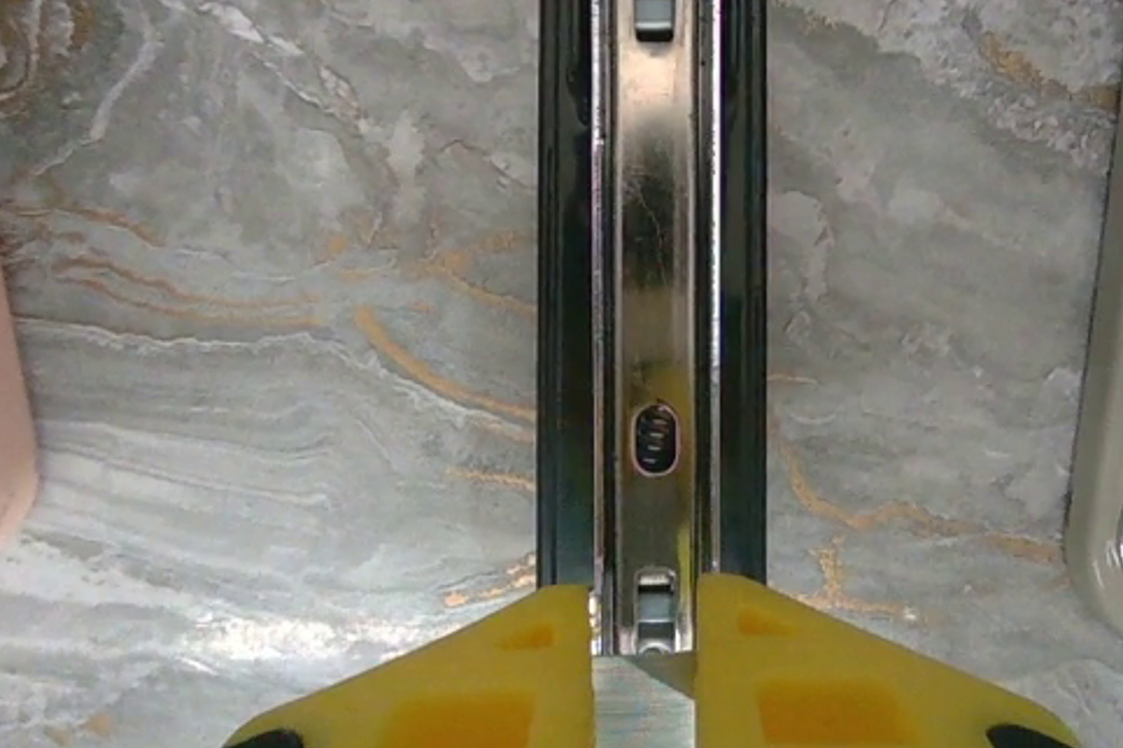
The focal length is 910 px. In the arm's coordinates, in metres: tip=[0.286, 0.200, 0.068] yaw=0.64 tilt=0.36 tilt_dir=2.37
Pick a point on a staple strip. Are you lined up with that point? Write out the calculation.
Staple strip: pixel (644, 718)
Going straight down, the gripper lands at: (653, 555)
Gap right in the picture ≈ -0.002 m
Gap up in the picture ≈ -0.017 m
Picture right, in the arm's axes = (cos(yaw), sin(yaw)) = (cos(0.64), sin(0.64)) = (0.802, 0.597)
Picture up, in the arm's axes = (-sin(yaw), cos(yaw)) = (-0.597, 0.802)
Move = gap right × picture right + gap up × picture up = -0.002 × (0.802, 0.597) + (-0.017) × (-0.597, 0.802) = (0.009, -0.015) m
Goal = tip + move = (0.286, 0.200) + (0.009, -0.015) = (0.295, 0.185) m
Distance to move = √(0.009² + (-0.015)²) = 0.017 m
Lined up (within 0.02 m)? 0.017 < 0.02, so yes
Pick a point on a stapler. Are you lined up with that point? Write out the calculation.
Stapler: pixel (653, 194)
Going straight down, the gripper lands at: (653, 555)
Gap right in the picture ≈ 0.000 m
Gap up in the picture ≈ 0.046 m
Picture right, in the arm's axes = (cos(yaw), sin(yaw)) = (cos(0.64), sin(0.64)) = (0.802, 0.597)
Picture up, in the arm's axes = (-sin(yaw), cos(yaw)) = (-0.597, 0.802)
Move = gap right × picture right + gap up × picture up = 0.000 × (0.802, 0.597) + 0.046 × (-0.597, 0.802) = (-0.027, 0.037) m
Goal = tip + move = (0.286, 0.200) + (-0.027, 0.037) = (0.259, 0.237) m
Distance to move = √((-0.027)² + 0.037²) = 0.046 m
Lined up (within 0.02 m)? 0.046 ≥ 0.02, so no
